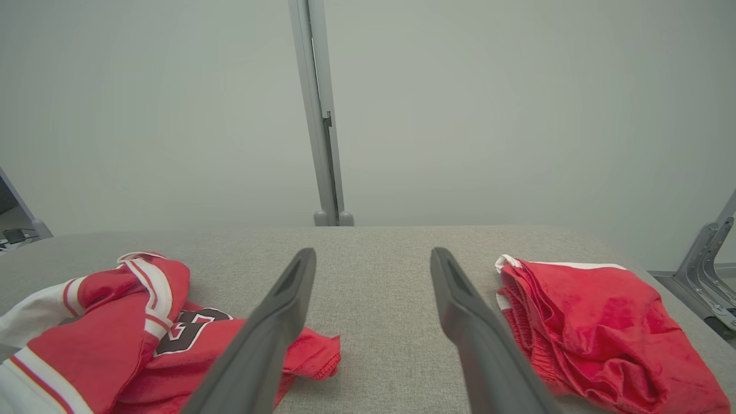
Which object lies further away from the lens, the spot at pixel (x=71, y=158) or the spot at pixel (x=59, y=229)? the spot at pixel (x=59, y=229)
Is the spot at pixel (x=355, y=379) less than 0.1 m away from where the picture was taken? nope
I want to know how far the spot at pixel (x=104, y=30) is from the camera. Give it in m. about 0.614 m
